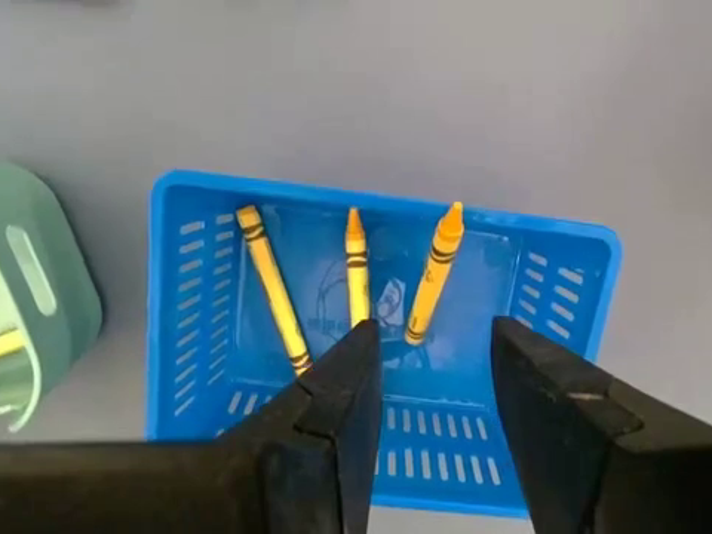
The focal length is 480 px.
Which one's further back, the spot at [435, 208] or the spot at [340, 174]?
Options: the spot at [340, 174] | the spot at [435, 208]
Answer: the spot at [340, 174]
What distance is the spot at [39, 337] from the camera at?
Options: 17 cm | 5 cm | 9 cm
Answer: 17 cm
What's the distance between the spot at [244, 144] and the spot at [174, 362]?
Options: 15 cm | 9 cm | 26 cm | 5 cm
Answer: 9 cm
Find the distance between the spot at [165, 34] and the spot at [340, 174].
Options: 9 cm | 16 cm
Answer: 9 cm
